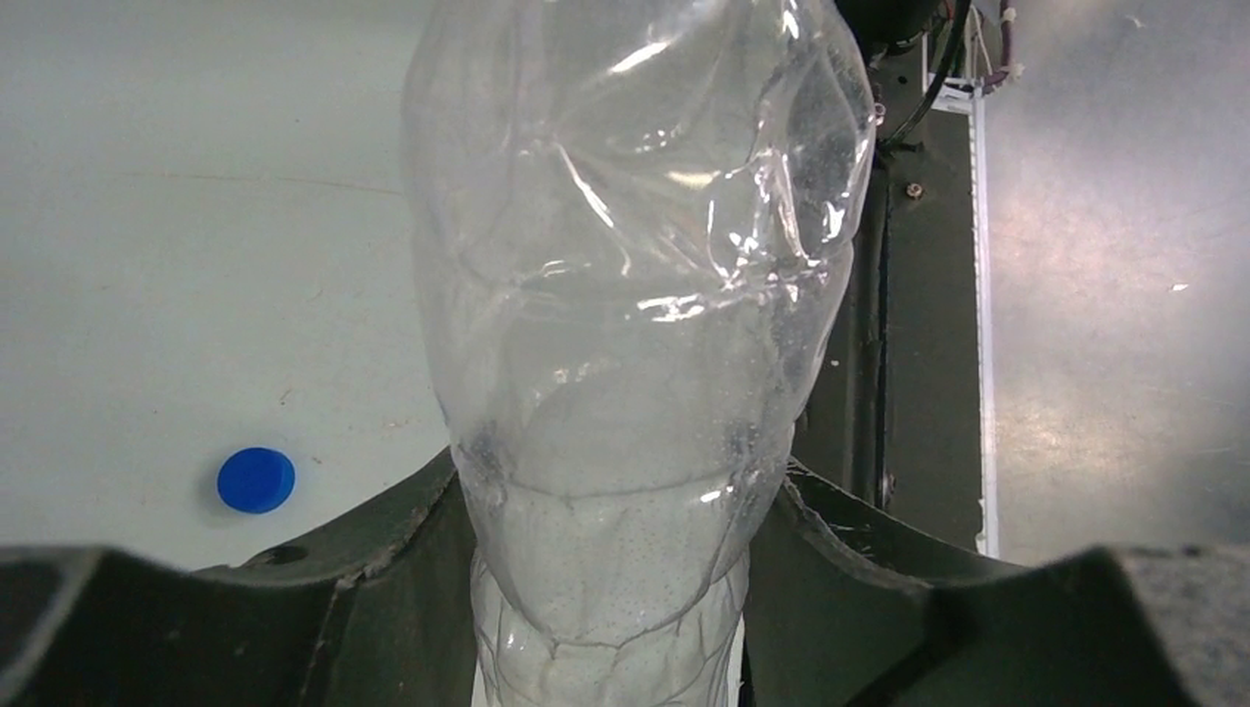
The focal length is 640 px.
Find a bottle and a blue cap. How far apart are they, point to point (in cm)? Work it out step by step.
Bottle: at (640, 131), depth ≈ 7.8 cm
Blue cap: at (258, 470), depth ≈ 29.0 cm
Difference in the image plane ≈ 19.1 cm
Depth difference = 29.0 - 7.8 = 21.2 cm
Total distance = sqrt(difference in the image plane^2 + depth difference^2) = sqrt(19.1^2 + 21.2^2) = 28.5 cm
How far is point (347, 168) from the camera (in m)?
0.352
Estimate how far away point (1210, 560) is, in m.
0.033
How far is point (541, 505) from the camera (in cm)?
8.6
